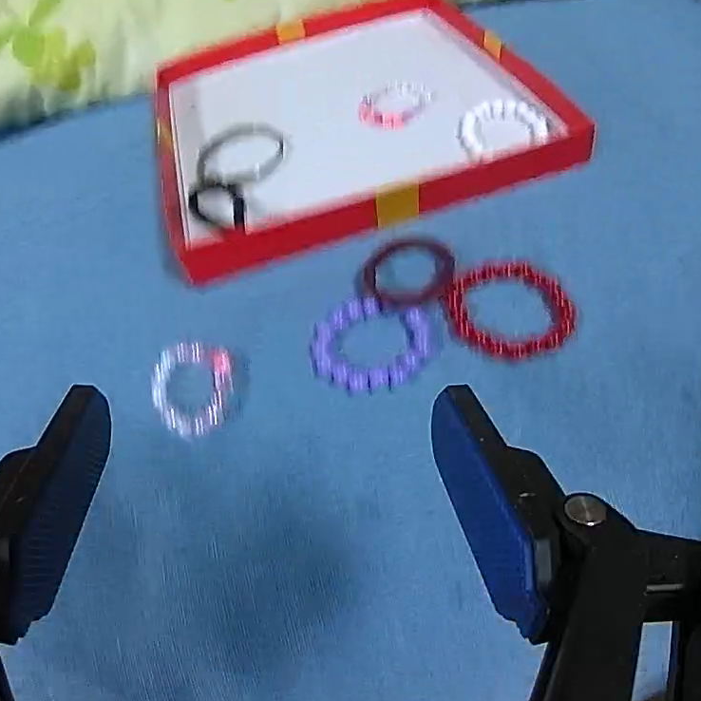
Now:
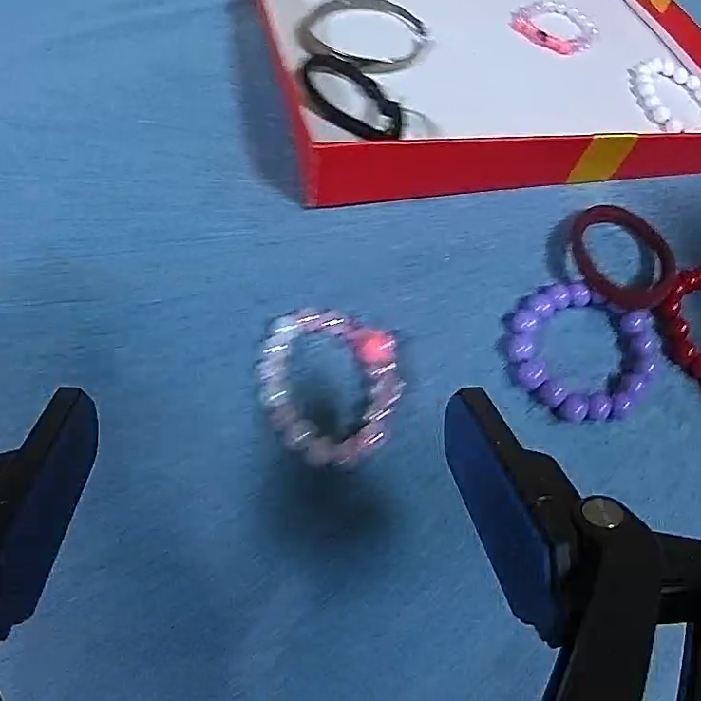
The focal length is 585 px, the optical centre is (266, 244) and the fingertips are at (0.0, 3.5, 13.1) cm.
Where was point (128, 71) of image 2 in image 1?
[86, 215]
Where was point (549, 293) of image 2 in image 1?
[346, 308]
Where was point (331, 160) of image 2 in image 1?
[190, 253]
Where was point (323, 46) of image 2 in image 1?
[211, 172]
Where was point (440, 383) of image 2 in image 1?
[265, 380]
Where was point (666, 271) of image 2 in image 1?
[446, 272]
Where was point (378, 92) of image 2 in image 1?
[241, 200]
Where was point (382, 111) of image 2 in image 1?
[235, 215]
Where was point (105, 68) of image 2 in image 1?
[73, 217]
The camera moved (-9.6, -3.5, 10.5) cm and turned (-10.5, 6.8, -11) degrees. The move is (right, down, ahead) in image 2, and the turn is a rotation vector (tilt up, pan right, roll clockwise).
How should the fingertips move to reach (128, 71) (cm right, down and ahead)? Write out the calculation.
Match in image 1: (86, 215)
Lens distortion: small
Without the rotation = (86, 215) rotated by (10.5, -6.8, 11) degrees = (20, 58)
Parallax in x = 20 - 128 = -108 px
Pixels from centre = 20 - 266 = -246 px
Depth = (focal length × move right - pixels from centre × move ahead) / parallax = (585 × (-9.6) - (-246) × 10.5) / (-108) = (-5616 - (-2583)) / (-108) = -3033 / (-108) = 28.1 cm
Right of the camera ≈ -7.0 cm
Down from the camera ≈ -8.8 cm
Offset = (right, down, depth) - fingertips = (-7.0, -8.8, 28.1) - (0.0, 3.5, 13.1) = (-7.0, -12.3, 15.0) cm
Between the fingers? no
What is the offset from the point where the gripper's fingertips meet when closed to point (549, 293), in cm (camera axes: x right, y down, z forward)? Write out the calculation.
Match in image 1: (346, 308)
Lens distortion: too large to triangulate
Depth ≈ 18.8 cm
Right of the camera ≈ 9.9 cm
Down from the camera ≈ 1.7 cm
Offset = (right, down, depth) - fingertips = (9.9, 1.7, 18.8) - (0.0, 3.5, 13.1) = (9.9, -1.8, 5.7) cm
Between the fingers? no
